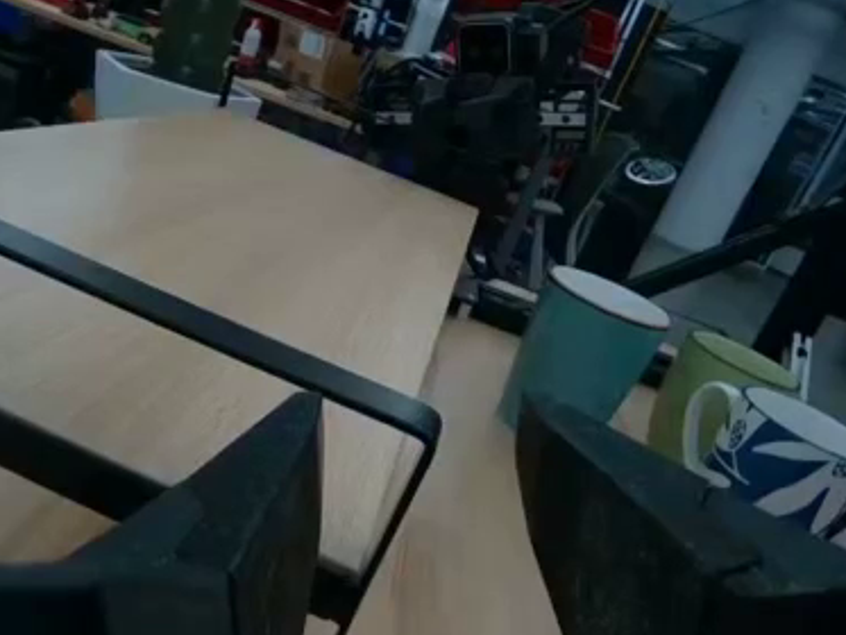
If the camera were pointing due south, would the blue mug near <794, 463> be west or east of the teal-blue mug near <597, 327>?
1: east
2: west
2: west
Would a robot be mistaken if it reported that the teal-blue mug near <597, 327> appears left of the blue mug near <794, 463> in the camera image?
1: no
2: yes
1: no
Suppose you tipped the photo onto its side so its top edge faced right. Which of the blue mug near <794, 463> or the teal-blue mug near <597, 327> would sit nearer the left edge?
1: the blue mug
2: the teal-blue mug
1: the blue mug
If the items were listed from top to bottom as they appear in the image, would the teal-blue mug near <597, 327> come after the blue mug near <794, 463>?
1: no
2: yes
1: no
